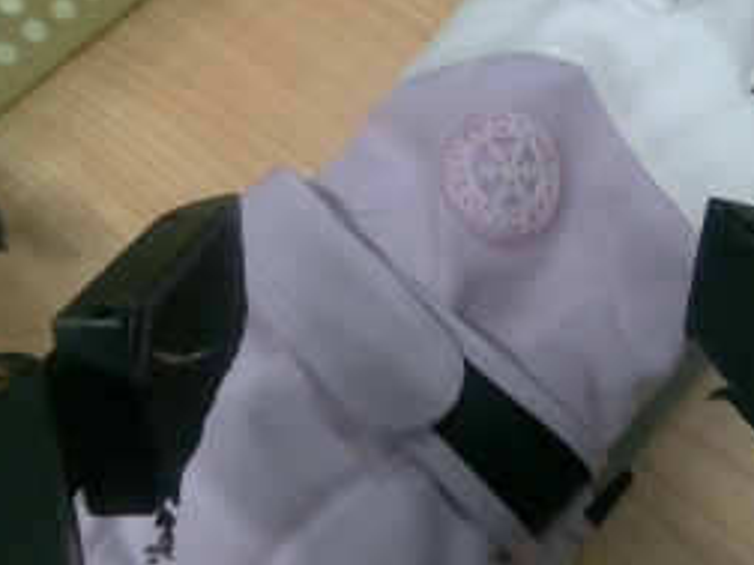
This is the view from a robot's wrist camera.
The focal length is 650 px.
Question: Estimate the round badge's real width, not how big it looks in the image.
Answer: 0.02m

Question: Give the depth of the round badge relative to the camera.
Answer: 0.13m

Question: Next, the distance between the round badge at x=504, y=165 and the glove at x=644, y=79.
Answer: 0.04m

